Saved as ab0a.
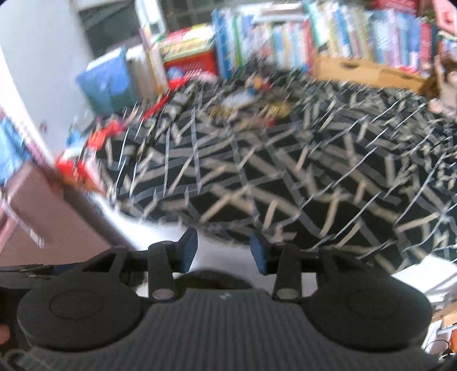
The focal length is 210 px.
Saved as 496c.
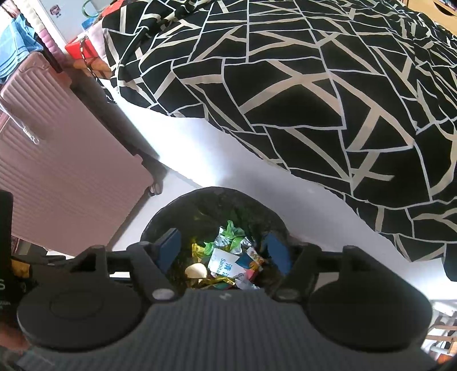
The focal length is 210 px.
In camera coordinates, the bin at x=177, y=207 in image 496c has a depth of 17.8 inches.
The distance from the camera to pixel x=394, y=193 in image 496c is 6.4 inches.
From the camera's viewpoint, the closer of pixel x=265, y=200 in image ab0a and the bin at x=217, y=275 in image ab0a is pixel x=265, y=200 in image ab0a.
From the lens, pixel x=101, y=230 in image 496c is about 28.9 inches away.
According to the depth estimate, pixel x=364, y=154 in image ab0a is 14.3 inches from the camera.
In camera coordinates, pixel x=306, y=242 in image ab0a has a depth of 12.7 inches.
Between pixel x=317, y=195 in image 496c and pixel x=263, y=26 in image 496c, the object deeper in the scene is pixel x=317, y=195 in image 496c.
